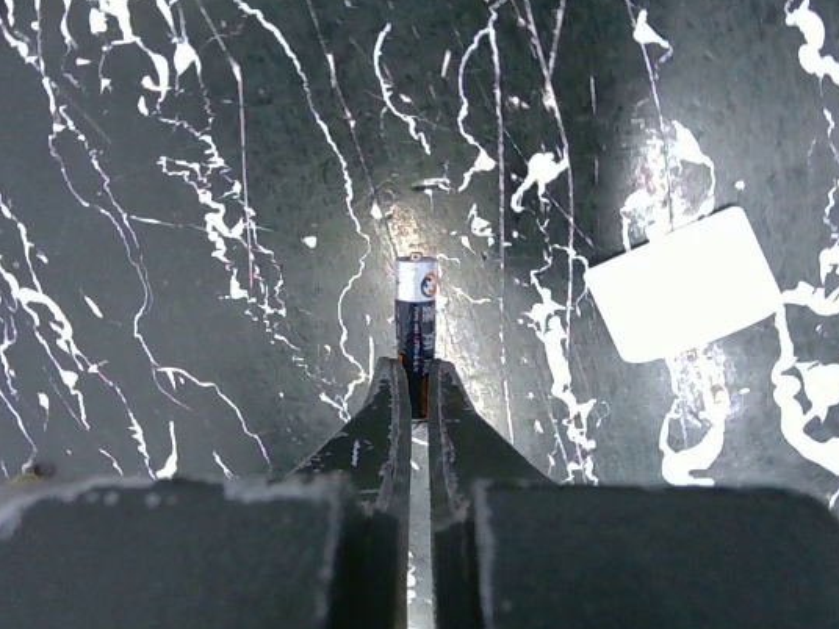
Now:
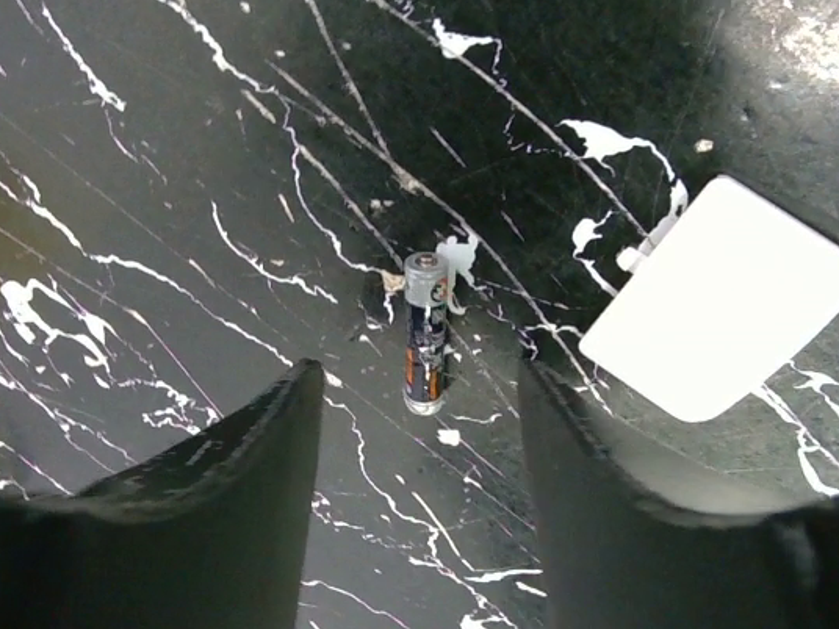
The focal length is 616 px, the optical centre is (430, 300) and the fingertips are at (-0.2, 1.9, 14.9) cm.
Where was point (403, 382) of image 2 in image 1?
[436, 240]
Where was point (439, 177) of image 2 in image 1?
[572, 109]
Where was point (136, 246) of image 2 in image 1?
[289, 17]
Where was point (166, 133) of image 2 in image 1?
out of view
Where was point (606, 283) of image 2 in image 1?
[627, 240]
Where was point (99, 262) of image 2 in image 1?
[239, 7]
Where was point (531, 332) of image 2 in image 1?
[556, 249]
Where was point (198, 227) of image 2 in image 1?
[359, 34]
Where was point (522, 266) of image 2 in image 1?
[582, 200]
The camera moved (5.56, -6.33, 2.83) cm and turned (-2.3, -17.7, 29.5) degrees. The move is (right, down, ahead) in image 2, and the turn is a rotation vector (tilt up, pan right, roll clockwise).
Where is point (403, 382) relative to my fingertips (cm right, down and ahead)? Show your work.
Match in image 1: (436, 240)
Lens distortion: small
Corrected for the turn = (436, 240) rotated by (2.3, 17.7, -29.5) degrees = (586, 168)
Parallax in y = 168 - 382 = -214 px
Pixels from centre = 168 - 300 = -132 px
Depth = (focal length × move down - pixels from centre × move ahead) / parallax = (616 × (-6.33) - (-132) × 2.83) / (-214) = (-3899.28 - (-373.56)) / (-214) = -3525.72 / (-214) = 16.5 cm
Right of the camera = (x - centre x) × depth / focal length = (403 - 430) × 16.5 / 616 = -0.7 cm
Down from the camera = (y - centre y) × depth / focal length = (382 - 300) × 16.5 / 616 = 2.2 cm
Offset = (right, down, depth) - fingertips = (-0.7, 2.2, 16.5) - (-0.2, 1.9, 14.9) = (-0.5, 0.3, 1.6) cm
If I closed now, would that point be between the fingertips? maybe
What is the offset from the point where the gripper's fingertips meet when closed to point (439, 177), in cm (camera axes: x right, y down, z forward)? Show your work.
Match in image 1: (572, 109)
Lens distortion: small
Corrected for the turn = (572, 109) rotated by (2.3, 17.7, -29.5) degrees = (649, -40)
Parallax in y = -40 - 177 = -217 px
Pixels from centre = -40 - 300 = -340 px
Depth = (focal length × move down - pixels from centre × move ahead) / parallax = (616 × (-6.33) - (-340) × 2.83) / (-217) = (-3899.28 - (-962.2)) / (-217) = -2937.08 / (-217) = 13.5 cm
Right of the camera = (x - centre x) × depth / focal length = (439 - 430) × 13.5 / 616 = 0.2 cm
Down from the camera = (y - centre y) × depth / focal length = (177 - 300) × 13.5 / 616 = -2.7 cm
Offset = (right, down, depth) - fingertips = (0.2, -2.7, 13.5) - (-0.2, 1.9, 14.9) = (0.4, -4.6, -1.4) cm
If I closed now, would that point be between the fingertips? no
